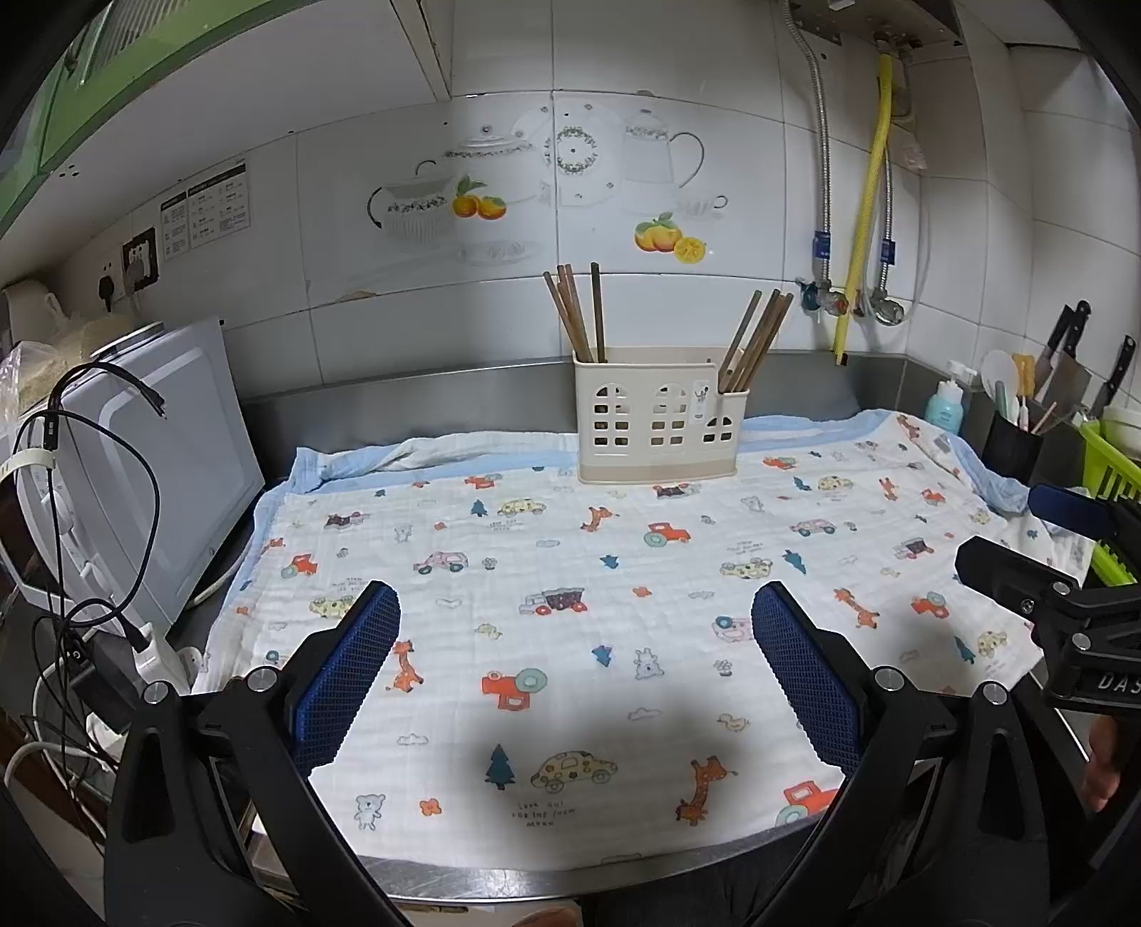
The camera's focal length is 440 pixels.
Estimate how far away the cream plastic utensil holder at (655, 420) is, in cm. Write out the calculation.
True size ≈ 15.5 cm
Opposite edges: (661, 348), (661, 482)
Apparent size = 482 - 348 = 134 px
Depth = focal length · true size / apparent size = 440 · 15.5 / 134 = 50.9 cm
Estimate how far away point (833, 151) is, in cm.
45.8
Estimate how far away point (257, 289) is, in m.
0.440
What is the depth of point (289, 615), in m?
0.316
